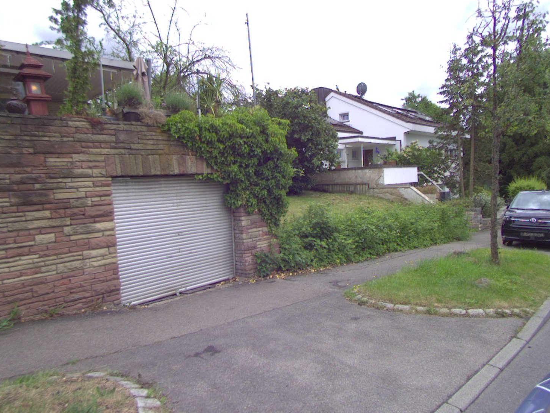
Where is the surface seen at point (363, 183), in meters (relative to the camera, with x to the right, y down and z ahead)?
(4.28, -1.11, 18.75)

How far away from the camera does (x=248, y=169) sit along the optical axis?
23.5ft

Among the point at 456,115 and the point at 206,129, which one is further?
the point at 456,115

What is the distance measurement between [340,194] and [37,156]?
14616 mm

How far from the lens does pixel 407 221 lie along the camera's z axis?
468 inches

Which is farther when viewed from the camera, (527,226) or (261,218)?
(527,226)

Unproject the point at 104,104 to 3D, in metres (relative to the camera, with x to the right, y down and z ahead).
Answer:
(-2.70, -1.56, 5.75)

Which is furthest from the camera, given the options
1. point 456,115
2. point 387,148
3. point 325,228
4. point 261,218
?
point 387,148

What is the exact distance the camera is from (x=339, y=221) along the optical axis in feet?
34.1

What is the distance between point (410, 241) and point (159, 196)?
827 cm

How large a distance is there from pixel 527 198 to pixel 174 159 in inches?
580

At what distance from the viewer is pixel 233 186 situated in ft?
23.5

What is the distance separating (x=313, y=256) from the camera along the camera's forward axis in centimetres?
836

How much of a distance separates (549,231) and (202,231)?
35.9ft

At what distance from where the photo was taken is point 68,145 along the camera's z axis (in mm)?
4883

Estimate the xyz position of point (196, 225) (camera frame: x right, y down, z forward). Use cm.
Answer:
(-144, 33, 675)

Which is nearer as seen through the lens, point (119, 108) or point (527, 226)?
point (119, 108)

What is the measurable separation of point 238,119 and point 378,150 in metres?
20.8

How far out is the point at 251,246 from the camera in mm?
7301

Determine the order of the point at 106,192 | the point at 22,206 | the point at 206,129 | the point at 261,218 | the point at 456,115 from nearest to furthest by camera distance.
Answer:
the point at 22,206 < the point at 106,192 < the point at 206,129 < the point at 261,218 < the point at 456,115

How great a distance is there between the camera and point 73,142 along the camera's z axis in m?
4.94

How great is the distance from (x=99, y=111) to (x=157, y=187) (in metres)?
1.45

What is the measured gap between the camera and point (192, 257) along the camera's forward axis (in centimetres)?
666
